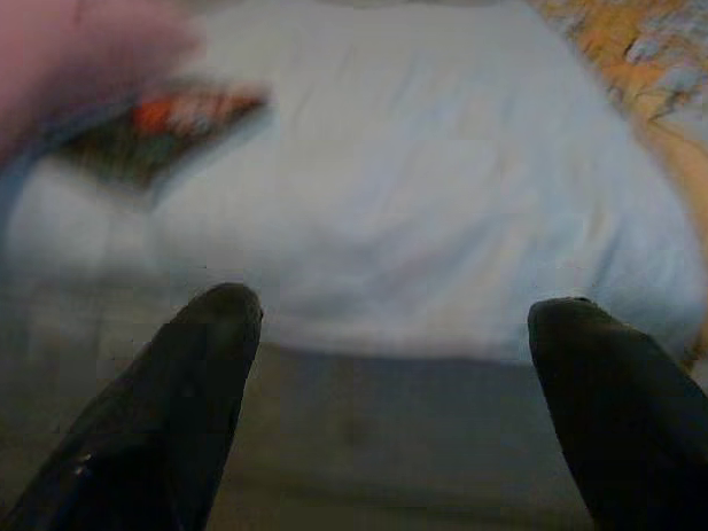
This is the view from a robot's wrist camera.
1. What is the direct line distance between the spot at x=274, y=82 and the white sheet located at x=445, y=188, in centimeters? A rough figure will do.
31 cm
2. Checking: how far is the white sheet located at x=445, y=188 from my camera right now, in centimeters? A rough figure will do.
39 cm
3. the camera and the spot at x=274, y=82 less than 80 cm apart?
Yes
